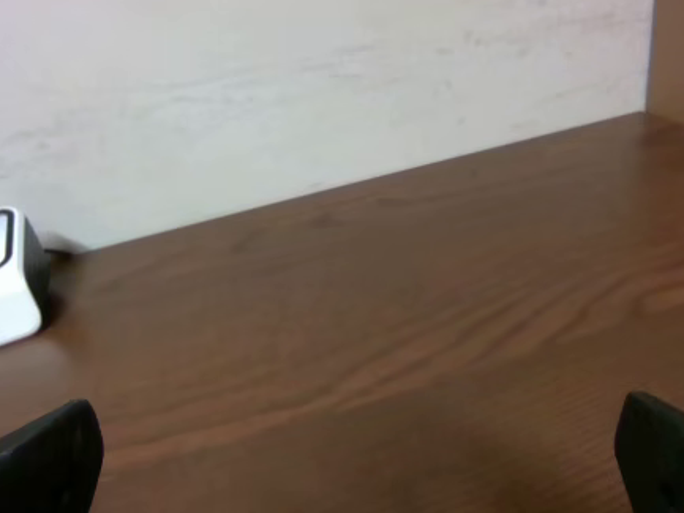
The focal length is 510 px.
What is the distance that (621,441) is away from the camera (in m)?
0.094

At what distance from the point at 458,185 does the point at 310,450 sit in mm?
375

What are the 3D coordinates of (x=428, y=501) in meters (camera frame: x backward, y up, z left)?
(-0.263, -0.127, -0.045)

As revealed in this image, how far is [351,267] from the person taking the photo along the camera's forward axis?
1.551 feet

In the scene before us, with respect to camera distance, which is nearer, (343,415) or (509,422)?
(509,422)

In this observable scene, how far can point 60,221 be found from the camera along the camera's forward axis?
0.573m

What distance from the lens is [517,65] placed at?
61.8 centimetres

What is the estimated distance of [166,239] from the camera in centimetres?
59.6

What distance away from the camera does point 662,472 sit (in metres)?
0.082

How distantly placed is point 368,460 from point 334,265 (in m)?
0.219

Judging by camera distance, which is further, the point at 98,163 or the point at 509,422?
the point at 98,163

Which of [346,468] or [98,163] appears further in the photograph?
[98,163]

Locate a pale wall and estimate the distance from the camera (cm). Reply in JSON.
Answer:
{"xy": [244, 71], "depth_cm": 54.7}

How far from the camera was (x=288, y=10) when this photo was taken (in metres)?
0.529

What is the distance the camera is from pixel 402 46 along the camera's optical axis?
0.575 meters

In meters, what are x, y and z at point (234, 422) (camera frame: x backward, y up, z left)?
(-0.335, -0.108, 0.070)

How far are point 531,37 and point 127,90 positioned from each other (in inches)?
18.21

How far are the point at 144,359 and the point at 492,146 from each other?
487 millimetres
